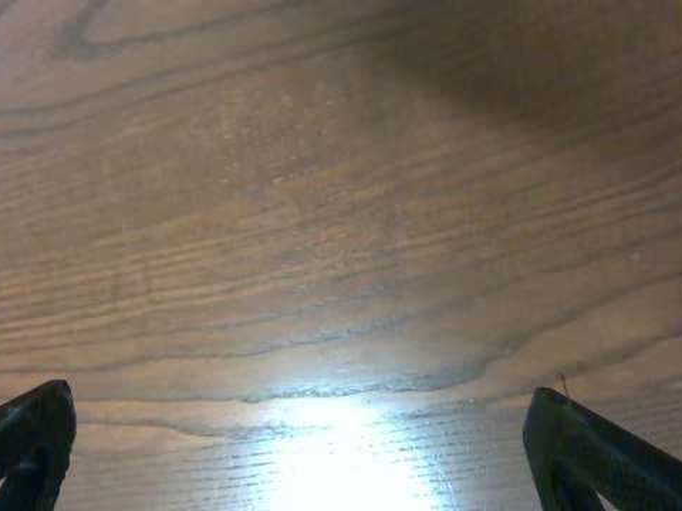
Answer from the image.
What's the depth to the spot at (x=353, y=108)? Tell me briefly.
Approximately 0.233 m.
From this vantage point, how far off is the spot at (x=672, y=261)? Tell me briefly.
Estimated at 0.214 m.
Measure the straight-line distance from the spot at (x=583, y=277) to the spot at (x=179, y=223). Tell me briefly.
Approximately 0.205 m.
